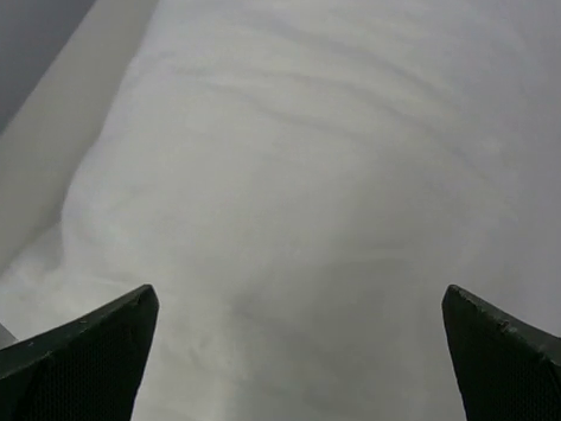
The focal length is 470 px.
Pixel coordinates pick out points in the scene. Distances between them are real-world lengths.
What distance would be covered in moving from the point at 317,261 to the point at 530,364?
0.130 m

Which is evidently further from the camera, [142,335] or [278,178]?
[278,178]

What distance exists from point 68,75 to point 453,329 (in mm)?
646

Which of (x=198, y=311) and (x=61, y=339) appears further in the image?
(x=198, y=311)

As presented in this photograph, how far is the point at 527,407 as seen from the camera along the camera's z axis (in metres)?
0.090

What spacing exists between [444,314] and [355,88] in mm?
138

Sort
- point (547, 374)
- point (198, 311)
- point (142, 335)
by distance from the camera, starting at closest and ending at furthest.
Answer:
point (547, 374)
point (142, 335)
point (198, 311)

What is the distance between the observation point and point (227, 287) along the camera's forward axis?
0.219m

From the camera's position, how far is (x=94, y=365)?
0.350 feet

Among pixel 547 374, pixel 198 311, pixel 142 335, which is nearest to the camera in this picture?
pixel 547 374

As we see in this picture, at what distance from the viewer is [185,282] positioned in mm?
226

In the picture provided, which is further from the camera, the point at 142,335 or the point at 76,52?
the point at 76,52

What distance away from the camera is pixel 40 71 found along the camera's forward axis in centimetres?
70.9

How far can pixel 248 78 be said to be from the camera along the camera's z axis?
265 millimetres

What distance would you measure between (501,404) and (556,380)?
27 mm

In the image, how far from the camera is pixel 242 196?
23.3 centimetres

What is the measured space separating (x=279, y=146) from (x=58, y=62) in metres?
0.552

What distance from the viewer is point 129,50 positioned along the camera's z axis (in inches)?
24.27

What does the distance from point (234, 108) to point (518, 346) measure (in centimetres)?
19.9

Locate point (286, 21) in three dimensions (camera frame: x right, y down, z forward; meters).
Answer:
(0.004, -0.109, 0.273)

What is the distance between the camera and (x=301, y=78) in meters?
0.253

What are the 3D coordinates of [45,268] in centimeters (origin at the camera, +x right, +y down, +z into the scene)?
(-14.1, 3.5, 28.6)

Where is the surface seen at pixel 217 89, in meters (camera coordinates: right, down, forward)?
(-0.035, -0.068, 0.269)
